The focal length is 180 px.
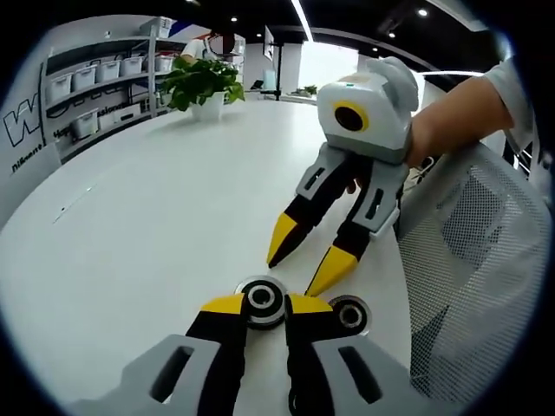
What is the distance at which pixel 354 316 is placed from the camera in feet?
0.376

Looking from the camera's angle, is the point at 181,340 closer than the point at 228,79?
Yes

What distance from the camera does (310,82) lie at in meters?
4.346

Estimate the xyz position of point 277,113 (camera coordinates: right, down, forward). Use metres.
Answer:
(0.020, -0.512, 0.873)

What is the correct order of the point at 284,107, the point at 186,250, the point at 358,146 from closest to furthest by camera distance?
1. the point at 358,146
2. the point at 186,250
3. the point at 284,107

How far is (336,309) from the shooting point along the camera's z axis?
0.389ft

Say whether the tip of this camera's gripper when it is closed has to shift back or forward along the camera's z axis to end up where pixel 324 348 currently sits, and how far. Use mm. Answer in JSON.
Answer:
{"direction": "back", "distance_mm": 61}

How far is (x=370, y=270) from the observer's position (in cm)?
17.0

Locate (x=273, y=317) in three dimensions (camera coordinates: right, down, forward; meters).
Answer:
(0.000, 0.075, 0.115)

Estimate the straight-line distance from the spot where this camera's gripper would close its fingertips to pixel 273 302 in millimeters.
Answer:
12

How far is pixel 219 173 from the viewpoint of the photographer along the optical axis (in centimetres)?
30.6

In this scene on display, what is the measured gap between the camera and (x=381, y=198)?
0.395 feet

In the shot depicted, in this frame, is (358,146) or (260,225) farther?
(260,225)

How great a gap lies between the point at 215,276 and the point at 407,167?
0.628 feet

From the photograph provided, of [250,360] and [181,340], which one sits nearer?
[181,340]

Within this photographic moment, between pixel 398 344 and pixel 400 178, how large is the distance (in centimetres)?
14.7

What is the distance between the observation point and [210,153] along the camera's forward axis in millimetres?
380

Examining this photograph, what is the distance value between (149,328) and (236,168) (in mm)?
287

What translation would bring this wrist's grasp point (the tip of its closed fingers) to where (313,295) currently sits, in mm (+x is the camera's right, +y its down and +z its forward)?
(26, 4, 10)

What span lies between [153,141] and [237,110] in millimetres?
610

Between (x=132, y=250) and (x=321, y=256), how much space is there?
0.698ft

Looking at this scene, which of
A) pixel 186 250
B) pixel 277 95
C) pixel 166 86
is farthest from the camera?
pixel 277 95

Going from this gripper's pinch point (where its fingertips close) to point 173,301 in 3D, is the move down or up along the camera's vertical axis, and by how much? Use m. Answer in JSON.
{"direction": "down", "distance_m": 0.020}

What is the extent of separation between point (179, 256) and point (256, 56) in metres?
5.996

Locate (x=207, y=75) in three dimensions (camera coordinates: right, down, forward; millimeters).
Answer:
(-247, -503, 513)

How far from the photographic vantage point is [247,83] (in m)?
4.404

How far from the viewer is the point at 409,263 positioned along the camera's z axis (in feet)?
0.608
